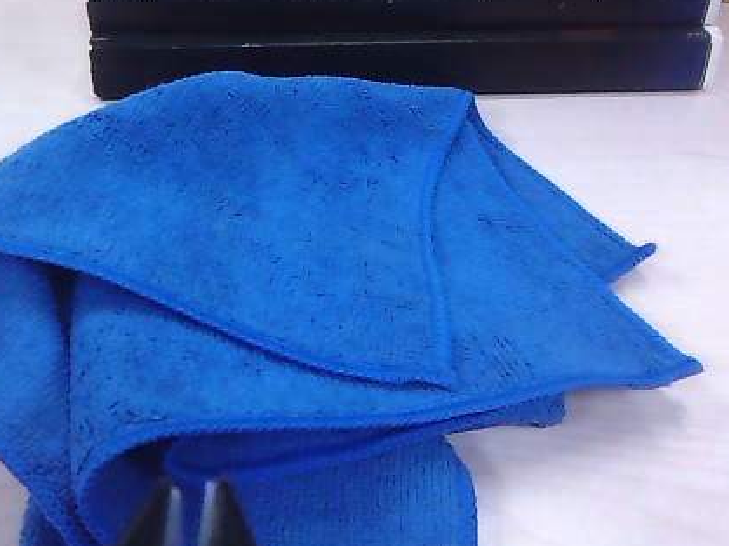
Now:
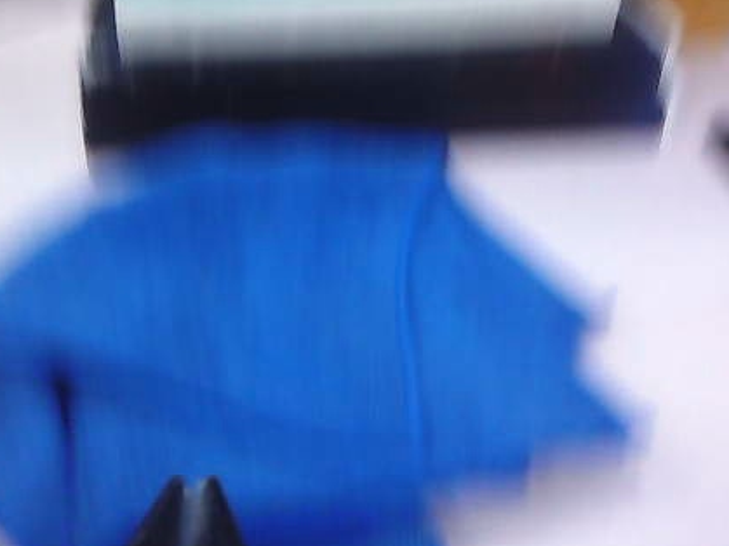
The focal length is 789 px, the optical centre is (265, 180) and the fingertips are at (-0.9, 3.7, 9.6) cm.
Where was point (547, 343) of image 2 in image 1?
[584, 284]
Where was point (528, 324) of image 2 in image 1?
[563, 264]
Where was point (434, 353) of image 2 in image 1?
[461, 287]
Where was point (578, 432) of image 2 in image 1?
[622, 371]
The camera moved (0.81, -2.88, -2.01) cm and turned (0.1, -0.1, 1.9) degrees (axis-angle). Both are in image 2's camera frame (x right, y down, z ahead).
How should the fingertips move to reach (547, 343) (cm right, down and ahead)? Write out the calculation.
Same point in image 1: (584, 284)
Lens distortion: small
Without the rotation = (584, 284) rotated by (-0.1, 0.1, -1.9) degrees = (589, 275)
Disparity in y = 275 - 343 = -68 px
Pixels from centre = 275 - 180 = 95 px
Depth = (focal length × move down - pixels from centre × move ahead) / disparity = (789 × (-2.88) - 95 × (-2.01)) / (-68) = (-2272.32 - (-190.95)) / (-68) = -2081.37 / (-68) = 30.6 cm
Right of the camera = (x - centre x) × depth / focal length = (547 - 265) × 30.6 / 789 = 10.9 cm
Down from the camera = (y - centre y) × depth / focal length = (343 - 180) × 30.6 / 789 = 6.3 cm
Offset = (right, down, depth) - fingertips = (10.9, 6.3, 30.6) - (-0.9, 3.7, 9.6) = (11.8, 2.6, 21.0) cm
If I closed now, would that point be between the fingertips? no
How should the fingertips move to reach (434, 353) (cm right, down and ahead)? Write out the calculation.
Same point in image 1: (461, 287)
Lens distortion: small
Without the rotation = (461, 287) rotated by (-0.1, 0.1, -1.9) degrees = (466, 282)
Disparity in y = 282 - 353 = -71 px
Pixels from centre = 282 - 180 = 102 px
Depth = (focal length × move down - pixels from centre × move ahead) / disparity = (789 × (-2.88) - 102 × (-2.01)) / (-71) = (-2272.32 - (-205.02)) / (-71) = -2067.3 / (-71) = 29.1 cm
Right of the camera = (x - centre x) × depth / focal length = (434 - 265) × 29.1 / 789 = 6.2 cm
Down from the camera = (y - centre y) × depth / focal length = (353 - 180) × 29.1 / 789 = 6.4 cm
Offset = (right, down, depth) - fingertips = (6.2, 6.4, 29.1) - (-0.9, 3.7, 9.6) = (7.1, 2.7, 19.5) cm
If I closed now, would that point be between the fingertips? no
